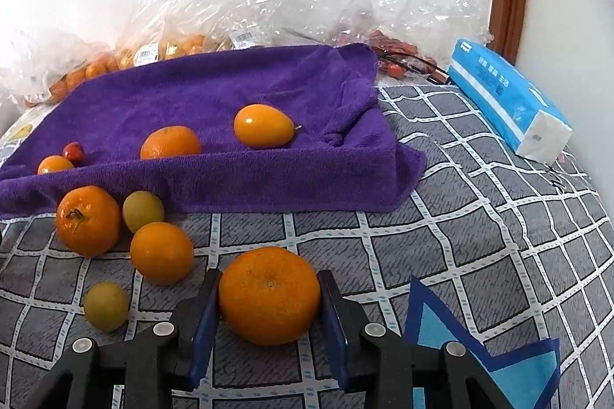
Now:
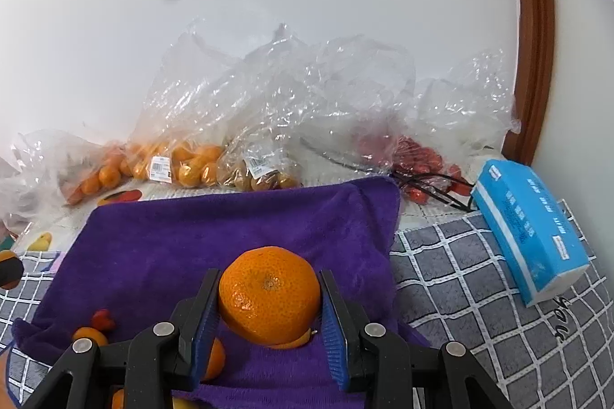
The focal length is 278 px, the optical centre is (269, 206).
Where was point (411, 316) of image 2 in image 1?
[398, 136]
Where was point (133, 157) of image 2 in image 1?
[119, 54]
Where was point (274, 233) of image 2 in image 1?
[255, 81]
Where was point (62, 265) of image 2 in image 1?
[40, 123]
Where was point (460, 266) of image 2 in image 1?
[441, 112]
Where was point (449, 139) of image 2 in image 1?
[423, 36]
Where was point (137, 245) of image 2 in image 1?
[118, 105]
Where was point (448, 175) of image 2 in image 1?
[423, 59]
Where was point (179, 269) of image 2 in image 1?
[159, 112]
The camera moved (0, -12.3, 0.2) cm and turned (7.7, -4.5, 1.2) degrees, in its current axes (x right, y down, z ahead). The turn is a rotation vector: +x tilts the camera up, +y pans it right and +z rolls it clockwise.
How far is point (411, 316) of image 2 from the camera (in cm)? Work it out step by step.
Same point in image 1: (398, 136)
Lens distortion: too large to triangulate
Depth by eye ≈ 19.5 cm
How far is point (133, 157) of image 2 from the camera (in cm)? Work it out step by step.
Same point in image 1: (119, 54)
Lens distortion: too large to triangulate
Depth by eye ≈ 42.0 cm
